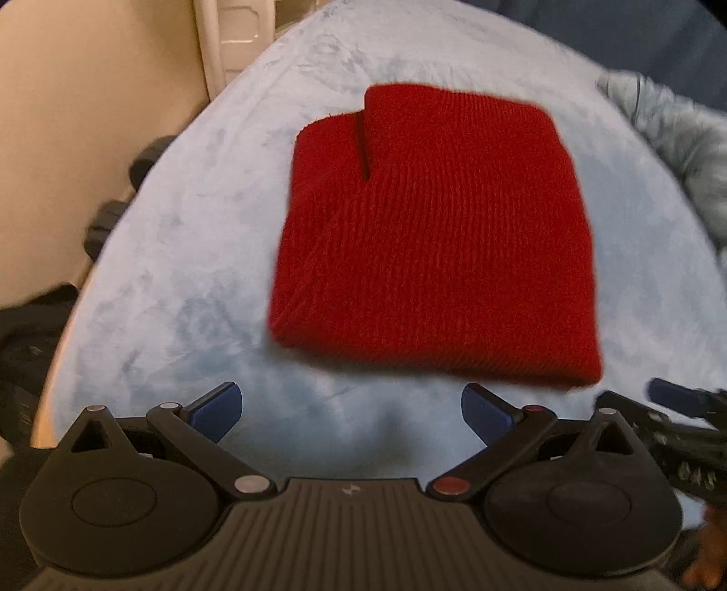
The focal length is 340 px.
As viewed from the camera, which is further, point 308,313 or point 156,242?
point 156,242

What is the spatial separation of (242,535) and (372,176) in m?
0.227

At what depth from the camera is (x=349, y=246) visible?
201 mm

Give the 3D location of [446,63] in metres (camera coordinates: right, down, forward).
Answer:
(0.169, -0.452, 0.501)

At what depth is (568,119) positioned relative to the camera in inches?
19.41

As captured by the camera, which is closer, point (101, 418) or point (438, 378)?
point (101, 418)

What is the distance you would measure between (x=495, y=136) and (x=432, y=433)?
0.850 ft

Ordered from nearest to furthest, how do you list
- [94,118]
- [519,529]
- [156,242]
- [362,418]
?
[519,529] → [362,418] → [156,242] → [94,118]

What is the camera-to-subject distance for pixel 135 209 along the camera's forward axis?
27.7 cm

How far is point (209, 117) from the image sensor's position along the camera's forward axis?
13.90 inches

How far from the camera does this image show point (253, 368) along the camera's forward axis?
22.5cm

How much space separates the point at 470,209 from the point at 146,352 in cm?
26.2

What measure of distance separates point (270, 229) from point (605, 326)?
359mm

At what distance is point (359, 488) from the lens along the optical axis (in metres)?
0.061

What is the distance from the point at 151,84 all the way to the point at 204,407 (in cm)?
97.2

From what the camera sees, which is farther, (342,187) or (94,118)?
(94,118)

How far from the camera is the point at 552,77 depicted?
0.604m

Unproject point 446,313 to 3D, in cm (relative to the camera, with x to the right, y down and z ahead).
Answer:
(5.4, 0.5, 20.0)

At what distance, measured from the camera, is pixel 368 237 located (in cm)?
20.5

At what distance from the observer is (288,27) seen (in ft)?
2.670

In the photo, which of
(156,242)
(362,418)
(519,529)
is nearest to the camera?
(519,529)

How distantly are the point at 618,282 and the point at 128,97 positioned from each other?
1.061m

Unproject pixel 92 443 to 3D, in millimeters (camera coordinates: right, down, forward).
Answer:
(-76, 40, 68)
